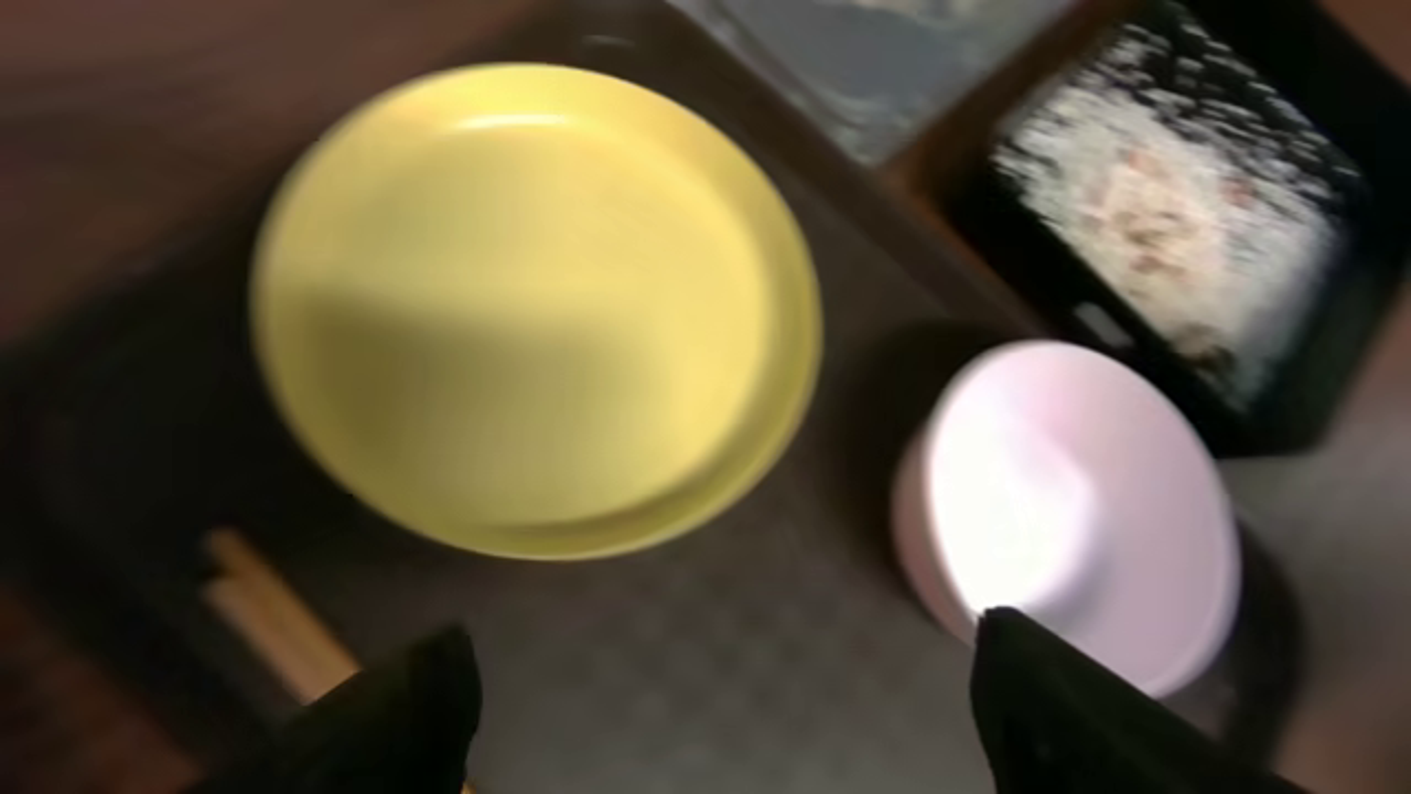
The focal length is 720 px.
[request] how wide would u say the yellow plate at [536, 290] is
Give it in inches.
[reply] about 7.4 inches
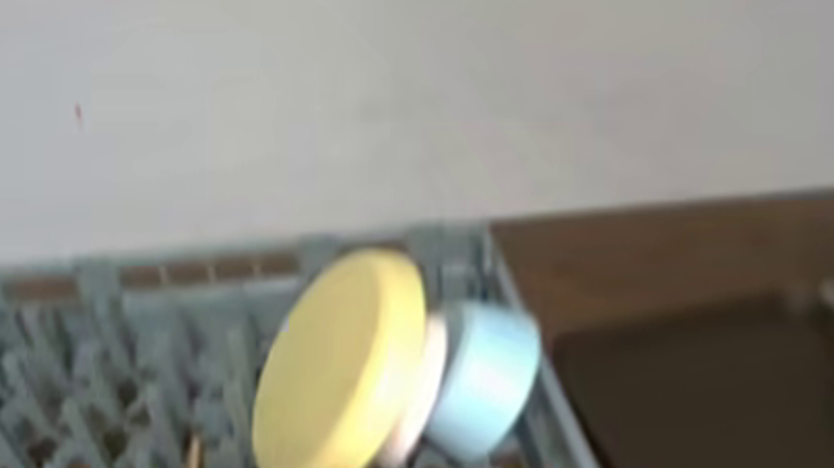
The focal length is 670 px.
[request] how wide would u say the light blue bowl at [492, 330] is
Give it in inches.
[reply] about 2.2 inches
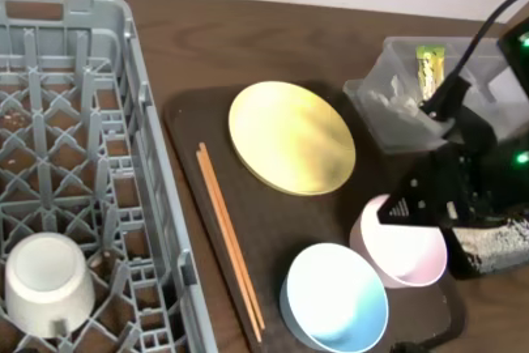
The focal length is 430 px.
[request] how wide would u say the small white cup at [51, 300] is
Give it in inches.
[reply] about 2.5 inches
